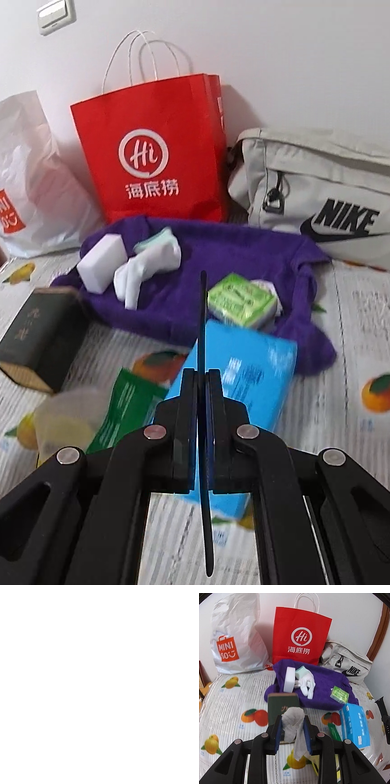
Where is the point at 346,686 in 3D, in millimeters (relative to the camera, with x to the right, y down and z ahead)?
(248, -13, 379)

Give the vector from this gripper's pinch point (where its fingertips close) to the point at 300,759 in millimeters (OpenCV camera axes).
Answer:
(20, 133, 46)

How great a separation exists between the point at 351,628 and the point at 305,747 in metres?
0.65

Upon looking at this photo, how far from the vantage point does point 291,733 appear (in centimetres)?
10.7

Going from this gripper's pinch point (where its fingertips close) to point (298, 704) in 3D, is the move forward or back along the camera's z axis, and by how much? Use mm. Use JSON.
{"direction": "forward", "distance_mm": 90}

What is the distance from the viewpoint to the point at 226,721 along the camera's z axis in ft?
0.64

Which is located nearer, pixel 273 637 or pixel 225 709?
pixel 225 709

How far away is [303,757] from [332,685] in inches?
12.72

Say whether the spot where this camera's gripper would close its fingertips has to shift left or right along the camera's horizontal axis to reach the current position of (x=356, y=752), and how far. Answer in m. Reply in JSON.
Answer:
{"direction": "right", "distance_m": 0.051}

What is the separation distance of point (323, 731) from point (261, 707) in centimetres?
20.3

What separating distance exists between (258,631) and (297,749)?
0.49 metres

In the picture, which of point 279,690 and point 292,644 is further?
point 292,644

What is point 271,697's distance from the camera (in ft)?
0.71

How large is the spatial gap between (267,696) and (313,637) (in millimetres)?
297

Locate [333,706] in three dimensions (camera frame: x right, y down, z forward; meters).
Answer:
(0.133, 0.058, 0.281)

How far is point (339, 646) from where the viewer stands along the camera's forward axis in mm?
356

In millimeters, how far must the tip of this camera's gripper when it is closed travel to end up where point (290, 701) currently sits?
90

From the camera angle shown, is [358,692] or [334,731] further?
[358,692]

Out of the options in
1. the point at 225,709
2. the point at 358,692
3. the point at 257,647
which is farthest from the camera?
the point at 358,692

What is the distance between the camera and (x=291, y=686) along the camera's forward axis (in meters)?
0.28

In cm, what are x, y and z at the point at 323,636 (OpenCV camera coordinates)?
(12.5, -22.6, 32.7)

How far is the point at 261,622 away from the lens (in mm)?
331

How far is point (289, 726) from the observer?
0.351 feet

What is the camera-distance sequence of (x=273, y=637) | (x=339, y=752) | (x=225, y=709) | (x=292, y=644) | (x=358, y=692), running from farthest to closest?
1. (x=358, y=692)
2. (x=292, y=644)
3. (x=273, y=637)
4. (x=225, y=709)
5. (x=339, y=752)

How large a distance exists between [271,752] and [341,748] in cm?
5.8

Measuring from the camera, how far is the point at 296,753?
98 millimetres

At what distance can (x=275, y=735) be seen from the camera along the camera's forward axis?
71 mm
